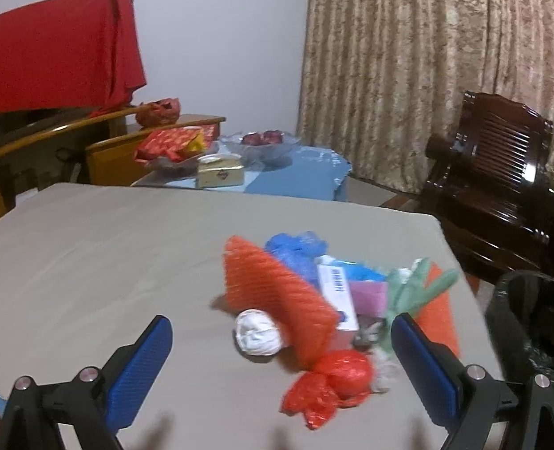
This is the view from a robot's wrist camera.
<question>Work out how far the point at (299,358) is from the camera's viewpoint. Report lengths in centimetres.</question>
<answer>24.9 cm</answer>
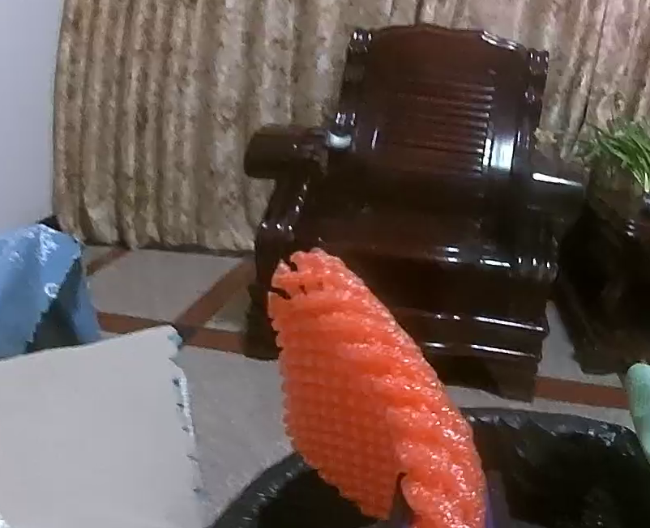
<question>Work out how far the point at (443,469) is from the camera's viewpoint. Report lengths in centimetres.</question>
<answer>9.5 cm</answer>
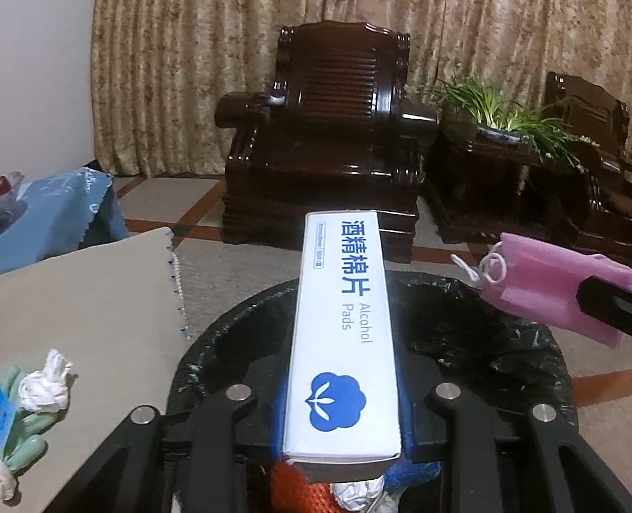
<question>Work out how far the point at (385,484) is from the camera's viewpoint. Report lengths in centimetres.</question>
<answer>25.3 cm</answer>
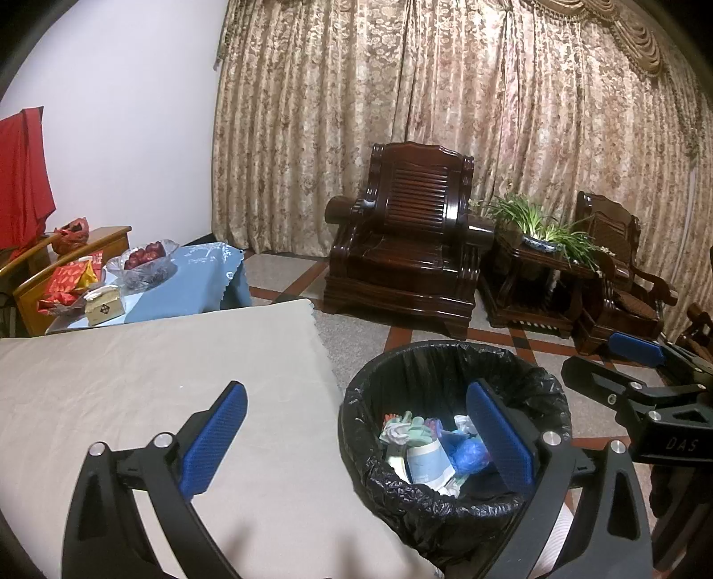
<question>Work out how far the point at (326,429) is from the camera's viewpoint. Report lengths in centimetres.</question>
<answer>34.1 cm</answer>
